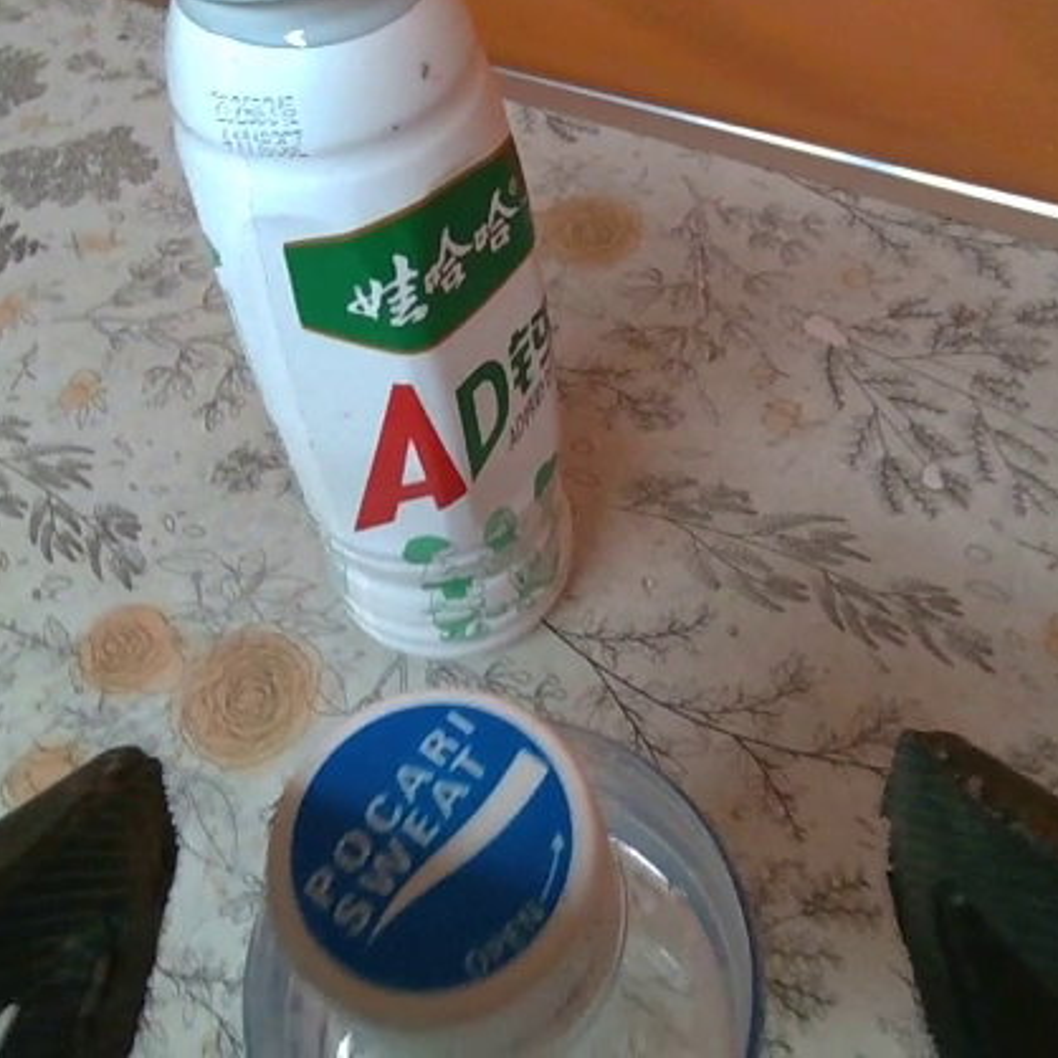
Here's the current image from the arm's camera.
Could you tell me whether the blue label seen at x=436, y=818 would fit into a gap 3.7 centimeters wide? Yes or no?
yes

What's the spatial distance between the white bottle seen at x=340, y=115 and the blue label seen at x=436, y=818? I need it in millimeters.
98 millimeters

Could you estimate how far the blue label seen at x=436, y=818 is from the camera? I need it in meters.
0.078 meters

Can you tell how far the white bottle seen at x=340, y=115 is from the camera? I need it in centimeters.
13.7 centimeters

